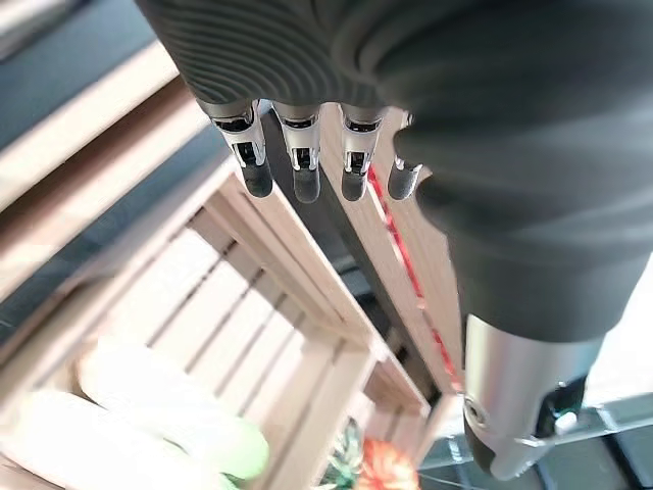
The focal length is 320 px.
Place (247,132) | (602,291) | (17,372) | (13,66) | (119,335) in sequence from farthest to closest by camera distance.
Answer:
(119,335) > (17,372) > (13,66) > (247,132) > (602,291)

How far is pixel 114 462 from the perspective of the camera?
1.068ft

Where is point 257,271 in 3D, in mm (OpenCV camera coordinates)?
(-133, 12, 554)

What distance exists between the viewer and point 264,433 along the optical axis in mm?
597

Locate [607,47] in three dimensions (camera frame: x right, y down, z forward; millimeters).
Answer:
(36, -28, 41)

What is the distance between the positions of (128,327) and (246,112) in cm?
39.8

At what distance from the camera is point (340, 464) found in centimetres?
61.7

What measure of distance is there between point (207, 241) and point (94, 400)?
23.4 cm

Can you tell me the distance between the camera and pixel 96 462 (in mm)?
314

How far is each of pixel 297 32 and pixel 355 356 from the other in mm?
598

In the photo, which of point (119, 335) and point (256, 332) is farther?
point (256, 332)

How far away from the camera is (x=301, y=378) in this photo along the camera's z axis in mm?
634

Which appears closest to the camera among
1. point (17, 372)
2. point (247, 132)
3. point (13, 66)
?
point (247, 132)

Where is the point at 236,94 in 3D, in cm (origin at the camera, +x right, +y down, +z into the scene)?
(-2.7, -4.8, 9.0)

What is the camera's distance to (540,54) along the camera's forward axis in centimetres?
4.3

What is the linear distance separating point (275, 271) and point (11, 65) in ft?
1.412

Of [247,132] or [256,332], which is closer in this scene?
[247,132]

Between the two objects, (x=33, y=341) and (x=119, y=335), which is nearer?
(x=33, y=341)

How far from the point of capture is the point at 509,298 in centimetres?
6.8

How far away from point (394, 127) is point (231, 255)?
316mm

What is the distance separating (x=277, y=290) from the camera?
1.949ft

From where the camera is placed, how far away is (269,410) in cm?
62.0

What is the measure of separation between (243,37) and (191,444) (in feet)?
1.505
